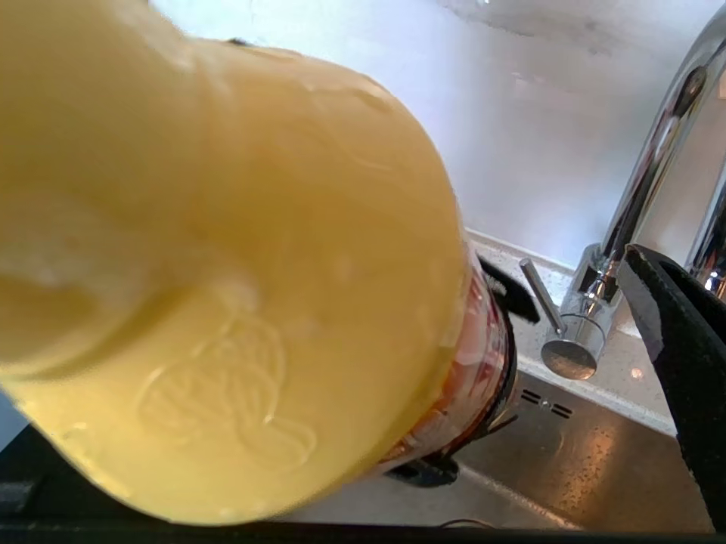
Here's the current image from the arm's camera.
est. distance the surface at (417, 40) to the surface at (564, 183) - 194 mm.
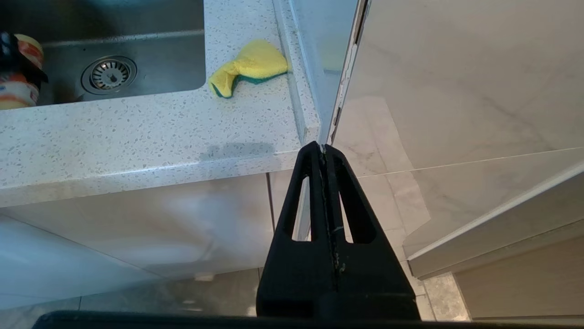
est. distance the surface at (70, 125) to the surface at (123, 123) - 59 mm.
